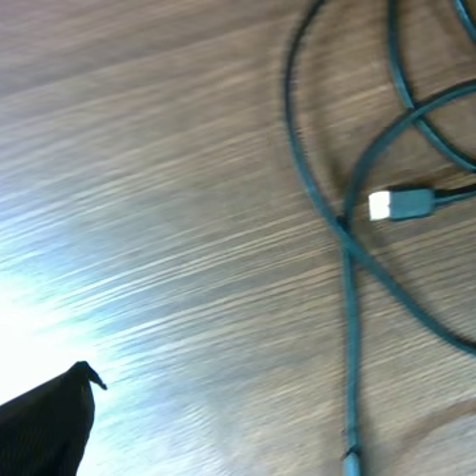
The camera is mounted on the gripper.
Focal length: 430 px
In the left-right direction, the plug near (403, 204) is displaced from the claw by 45 mm to the right.
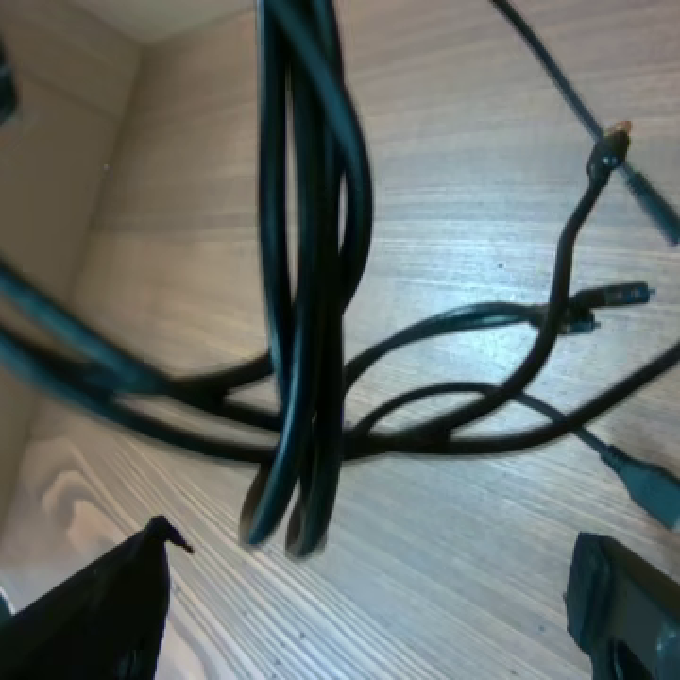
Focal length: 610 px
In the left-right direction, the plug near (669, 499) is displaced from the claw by 136 mm to the right.
